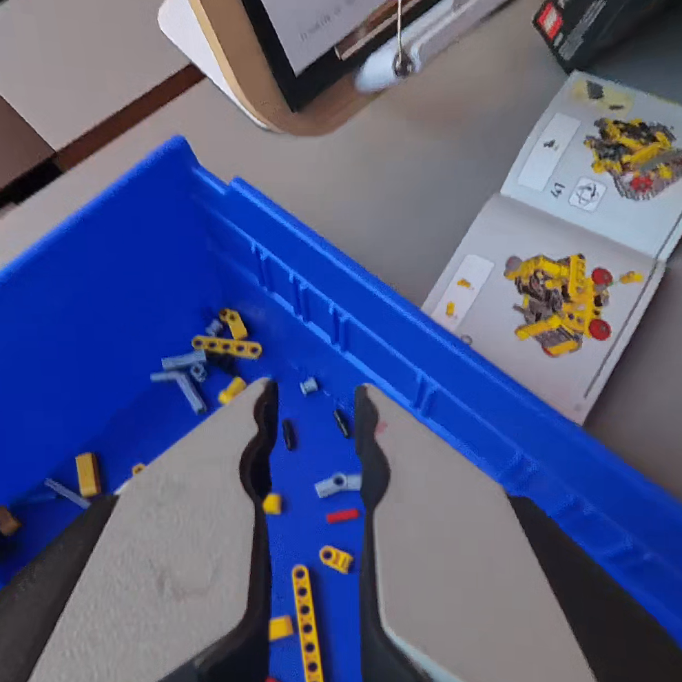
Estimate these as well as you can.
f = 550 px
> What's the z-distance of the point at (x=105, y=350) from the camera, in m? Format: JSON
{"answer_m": 0.269}
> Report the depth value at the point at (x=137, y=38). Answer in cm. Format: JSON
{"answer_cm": 44.4}
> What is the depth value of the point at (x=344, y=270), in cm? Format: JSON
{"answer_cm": 21.4}
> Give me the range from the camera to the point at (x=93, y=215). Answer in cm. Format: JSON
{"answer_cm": 23.2}
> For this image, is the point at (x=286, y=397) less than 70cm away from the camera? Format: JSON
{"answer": true}
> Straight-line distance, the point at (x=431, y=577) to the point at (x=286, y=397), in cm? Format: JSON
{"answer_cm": 22.5}
